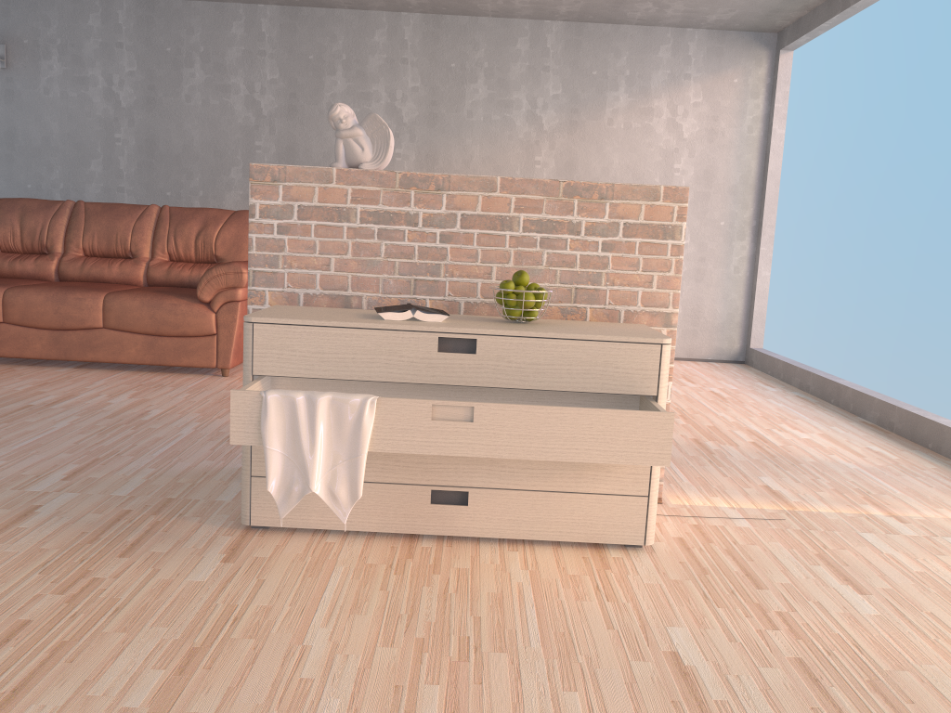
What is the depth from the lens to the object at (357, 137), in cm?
271.4
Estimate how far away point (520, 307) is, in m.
2.43
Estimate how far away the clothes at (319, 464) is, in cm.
210.0
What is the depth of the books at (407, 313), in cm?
242.0
